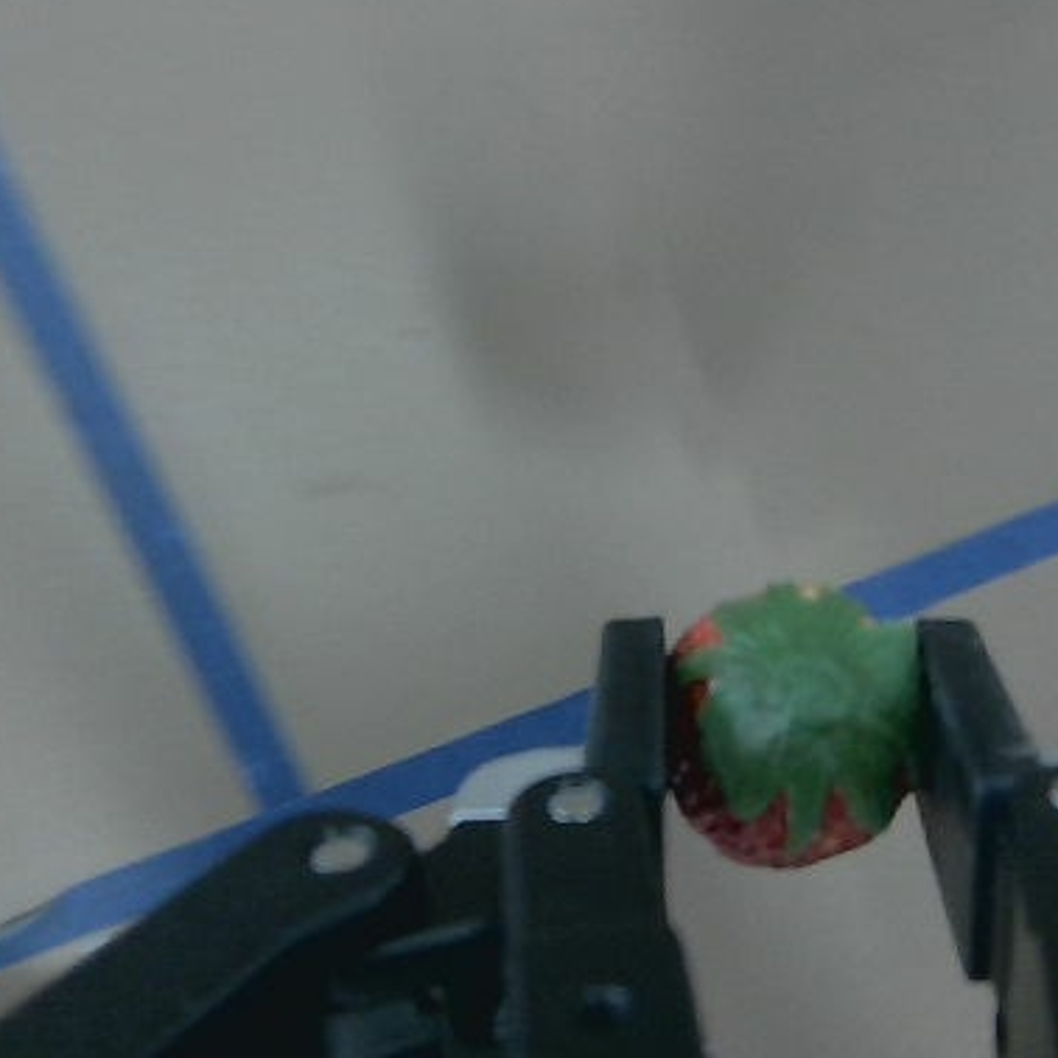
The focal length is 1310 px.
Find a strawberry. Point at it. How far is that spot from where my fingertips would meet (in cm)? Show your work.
Where the fingertips would meet: at (792, 700), depth ~ 15.9 cm
Strawberry: at (793, 687), depth ~ 14.5 cm
Ahead = object depth - fingertip depth = 14.5 - 15.9 = -1.4 cm
Right of the fingertips ~ -0.1 cm
Down from the fingertips ~ -0.5 cm
Distance = sqrt(ahead**2 + right**2 + down**2) = sqrt((-1.4)**2 + (-0.1)**2 + (-0.5)**2) = 1.5 cm
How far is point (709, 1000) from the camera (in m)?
0.245
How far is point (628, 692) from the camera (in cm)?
13.6
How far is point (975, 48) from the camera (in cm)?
22.1
